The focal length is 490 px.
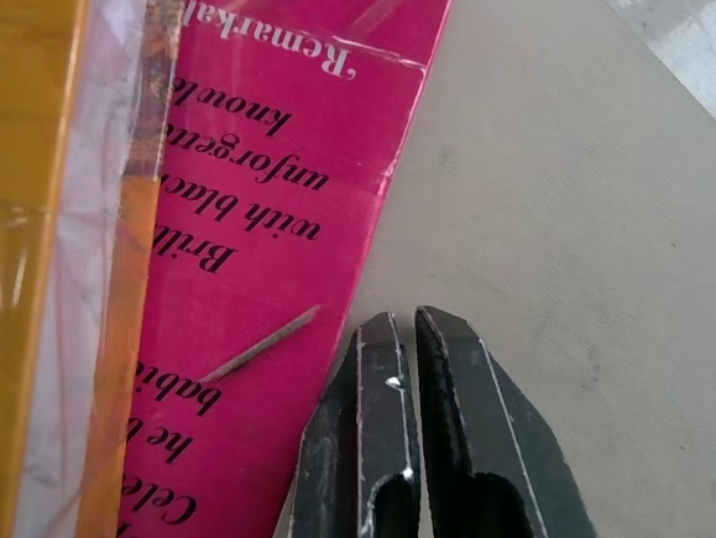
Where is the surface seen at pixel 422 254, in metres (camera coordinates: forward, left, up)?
(0.108, -0.014, 0.003)

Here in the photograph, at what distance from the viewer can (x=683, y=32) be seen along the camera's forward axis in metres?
0.119

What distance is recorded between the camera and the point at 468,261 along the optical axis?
10.8 centimetres

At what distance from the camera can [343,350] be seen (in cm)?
10.3

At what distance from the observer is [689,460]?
0.105 m

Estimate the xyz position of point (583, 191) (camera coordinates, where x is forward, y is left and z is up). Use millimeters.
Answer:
(111, -51, 18)

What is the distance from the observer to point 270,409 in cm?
9.2

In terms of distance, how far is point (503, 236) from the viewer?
0.109 metres

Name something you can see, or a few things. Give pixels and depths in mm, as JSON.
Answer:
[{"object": "pink book", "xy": [282, 212], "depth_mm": 96}]

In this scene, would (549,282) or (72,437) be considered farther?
(549,282)

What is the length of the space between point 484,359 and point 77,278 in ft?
0.200

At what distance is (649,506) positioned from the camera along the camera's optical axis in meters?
0.103

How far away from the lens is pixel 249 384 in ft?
0.304

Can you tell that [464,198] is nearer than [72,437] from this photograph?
No

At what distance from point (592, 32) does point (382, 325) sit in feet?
0.288

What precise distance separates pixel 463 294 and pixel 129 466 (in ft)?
0.242

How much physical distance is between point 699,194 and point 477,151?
54mm

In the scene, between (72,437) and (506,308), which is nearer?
(72,437)
